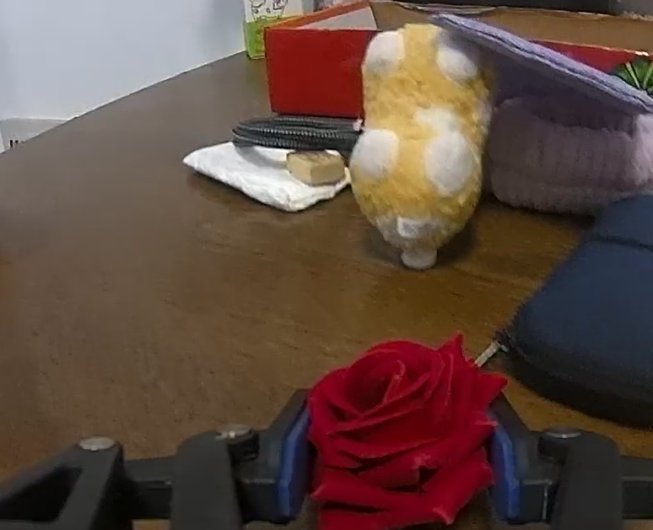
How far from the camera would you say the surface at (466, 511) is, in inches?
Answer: Around 6.3 in
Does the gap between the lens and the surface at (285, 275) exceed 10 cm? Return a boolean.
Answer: True
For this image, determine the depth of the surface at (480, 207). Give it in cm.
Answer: Around 32.7 cm
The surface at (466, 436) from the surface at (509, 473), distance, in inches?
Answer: Around 0.8 in
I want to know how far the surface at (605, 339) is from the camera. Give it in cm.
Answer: Around 18.3 cm
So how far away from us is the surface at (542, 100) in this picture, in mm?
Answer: Around 279 mm
